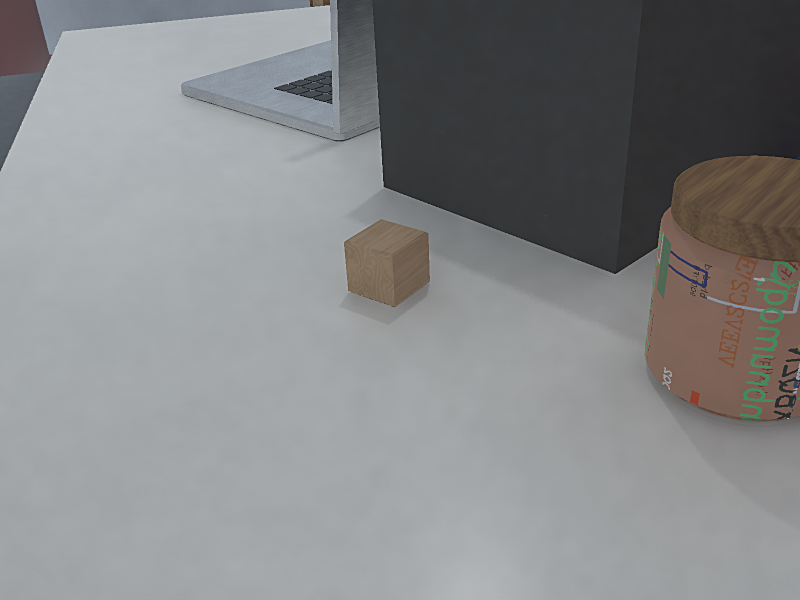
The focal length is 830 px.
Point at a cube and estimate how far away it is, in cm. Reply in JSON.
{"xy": [387, 262], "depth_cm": 45.1}
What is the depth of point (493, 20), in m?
0.477
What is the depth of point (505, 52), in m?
0.480
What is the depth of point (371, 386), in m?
0.402
